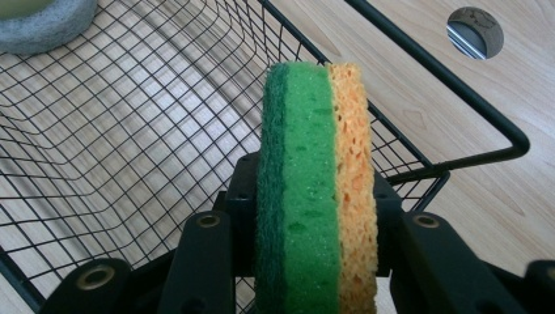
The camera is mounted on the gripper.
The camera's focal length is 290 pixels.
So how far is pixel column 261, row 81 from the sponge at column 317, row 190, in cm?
15.7 cm.

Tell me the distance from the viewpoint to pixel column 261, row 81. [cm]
20.5 cm.

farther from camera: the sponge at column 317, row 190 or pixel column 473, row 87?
Pixel column 473, row 87.

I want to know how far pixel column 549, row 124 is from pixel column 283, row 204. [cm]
26.7 cm.

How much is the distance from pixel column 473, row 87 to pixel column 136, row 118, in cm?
25.2 cm.

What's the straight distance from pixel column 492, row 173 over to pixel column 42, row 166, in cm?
30.7 cm.

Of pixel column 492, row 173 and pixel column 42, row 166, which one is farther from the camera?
Pixel column 492, row 173.

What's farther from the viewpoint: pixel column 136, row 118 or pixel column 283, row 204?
Pixel column 136, row 118.

